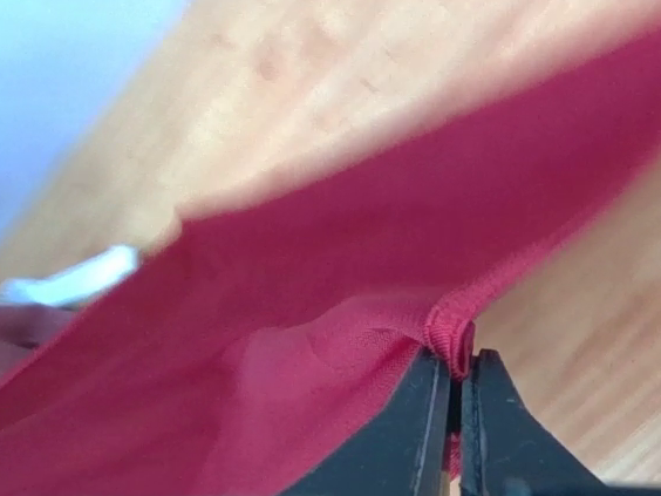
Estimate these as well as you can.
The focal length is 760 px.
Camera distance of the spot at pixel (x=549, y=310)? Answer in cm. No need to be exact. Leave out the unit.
48

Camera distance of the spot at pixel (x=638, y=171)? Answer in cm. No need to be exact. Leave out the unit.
44

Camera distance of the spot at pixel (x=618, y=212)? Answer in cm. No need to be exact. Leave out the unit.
46

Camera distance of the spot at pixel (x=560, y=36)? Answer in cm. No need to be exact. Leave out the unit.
51

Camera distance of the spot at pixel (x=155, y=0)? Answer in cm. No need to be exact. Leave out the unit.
79

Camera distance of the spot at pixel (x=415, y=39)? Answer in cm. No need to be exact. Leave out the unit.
60

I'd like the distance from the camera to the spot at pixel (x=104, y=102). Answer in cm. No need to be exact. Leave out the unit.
85

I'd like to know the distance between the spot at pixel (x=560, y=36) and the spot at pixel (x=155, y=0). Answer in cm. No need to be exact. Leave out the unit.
44

